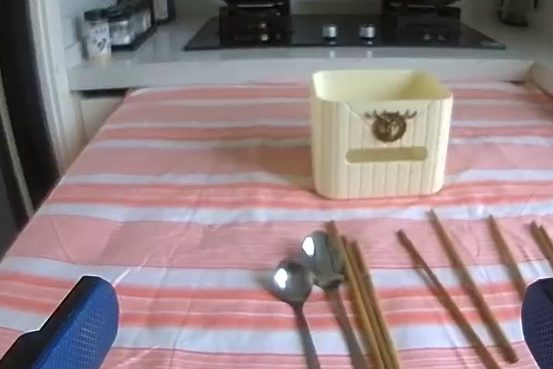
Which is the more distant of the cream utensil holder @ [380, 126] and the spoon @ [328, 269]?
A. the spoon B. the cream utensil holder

B

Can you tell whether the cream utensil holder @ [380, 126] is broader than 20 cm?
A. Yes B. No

B

